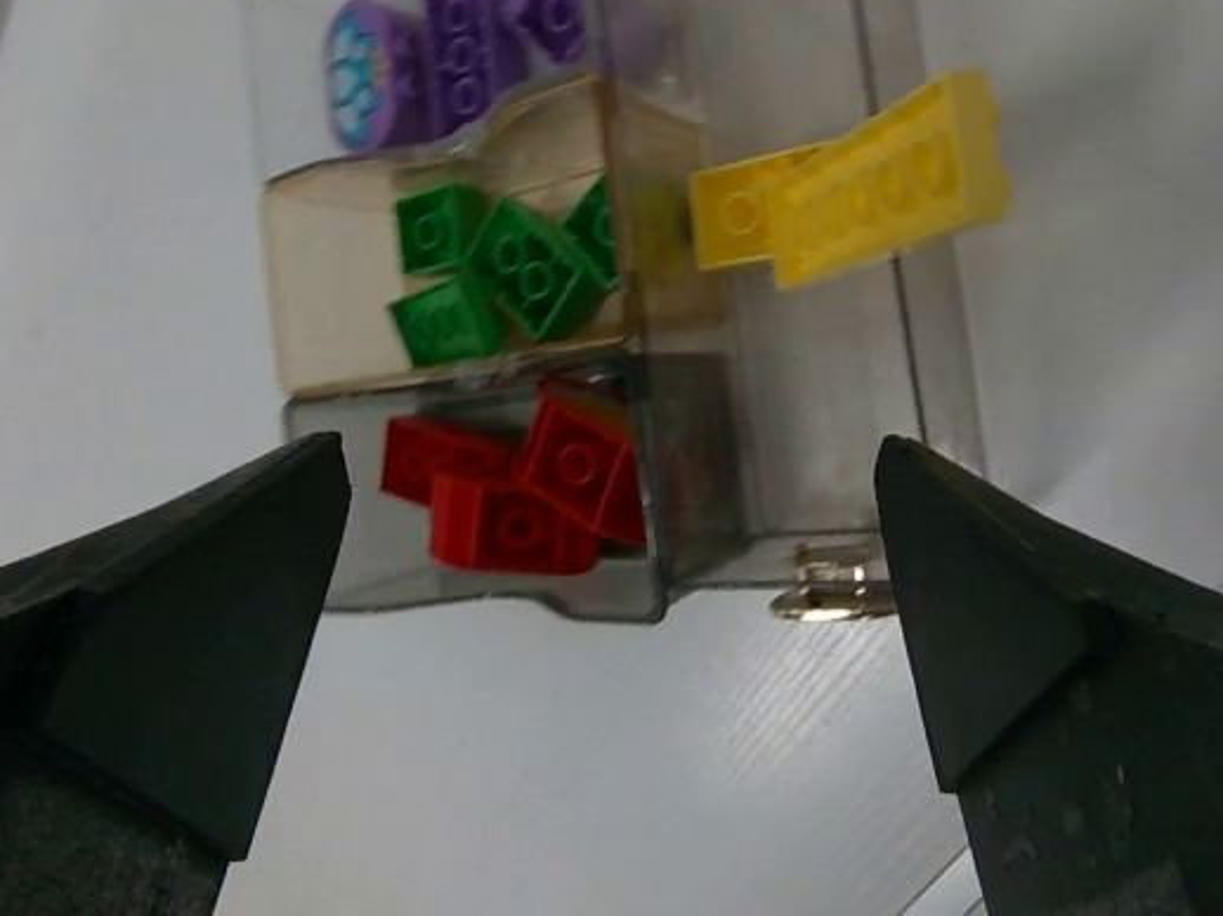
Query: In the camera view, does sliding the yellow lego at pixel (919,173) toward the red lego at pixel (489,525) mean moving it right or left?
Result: left
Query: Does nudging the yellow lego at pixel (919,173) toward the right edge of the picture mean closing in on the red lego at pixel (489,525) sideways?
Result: no
